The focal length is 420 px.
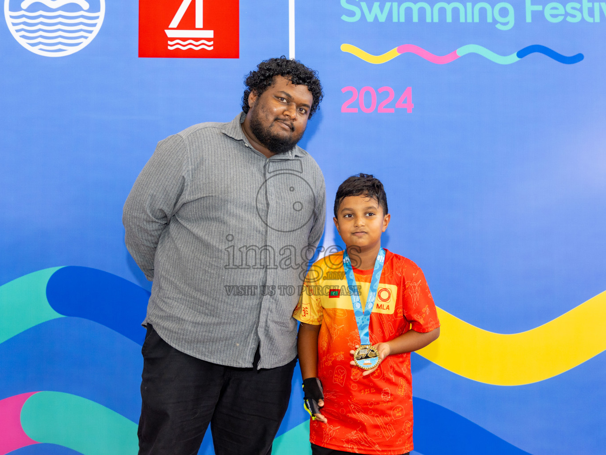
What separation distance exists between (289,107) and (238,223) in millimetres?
478

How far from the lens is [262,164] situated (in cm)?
164

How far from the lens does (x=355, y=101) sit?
2.32m

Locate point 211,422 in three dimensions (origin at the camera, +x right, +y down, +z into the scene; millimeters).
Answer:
(-365, 772, 1677)

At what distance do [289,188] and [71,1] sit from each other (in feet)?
5.47

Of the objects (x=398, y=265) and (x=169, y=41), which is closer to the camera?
(x=398, y=265)

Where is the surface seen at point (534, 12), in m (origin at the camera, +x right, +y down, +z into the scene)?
(1.26, -1.17, 2.35)

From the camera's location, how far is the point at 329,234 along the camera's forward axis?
2.31 metres

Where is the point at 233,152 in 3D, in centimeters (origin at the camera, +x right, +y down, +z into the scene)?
(-27, -29, 161)

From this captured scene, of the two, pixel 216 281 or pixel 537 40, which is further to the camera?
pixel 537 40

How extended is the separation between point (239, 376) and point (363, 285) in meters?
0.57

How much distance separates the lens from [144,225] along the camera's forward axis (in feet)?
5.24

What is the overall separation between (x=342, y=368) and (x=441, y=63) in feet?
5.67

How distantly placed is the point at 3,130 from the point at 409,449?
2.46 meters

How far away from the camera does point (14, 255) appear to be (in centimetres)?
220

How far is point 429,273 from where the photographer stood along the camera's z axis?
232cm

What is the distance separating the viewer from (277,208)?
5.25 feet

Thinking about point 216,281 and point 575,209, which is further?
point 575,209

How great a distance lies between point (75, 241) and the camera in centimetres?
223

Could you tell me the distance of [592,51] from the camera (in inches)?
94.0

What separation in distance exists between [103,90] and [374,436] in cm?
210
